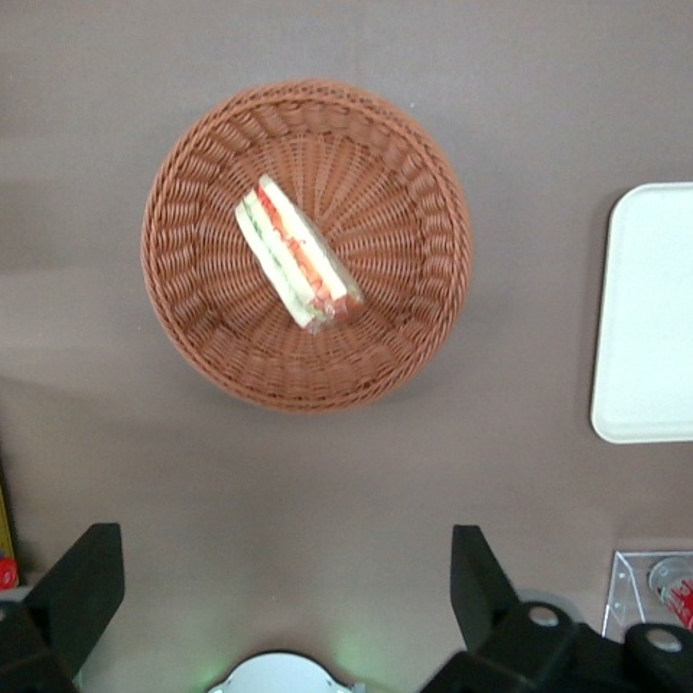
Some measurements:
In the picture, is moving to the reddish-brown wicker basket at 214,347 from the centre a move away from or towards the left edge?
Towards
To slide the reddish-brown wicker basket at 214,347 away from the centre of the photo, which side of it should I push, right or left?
Right
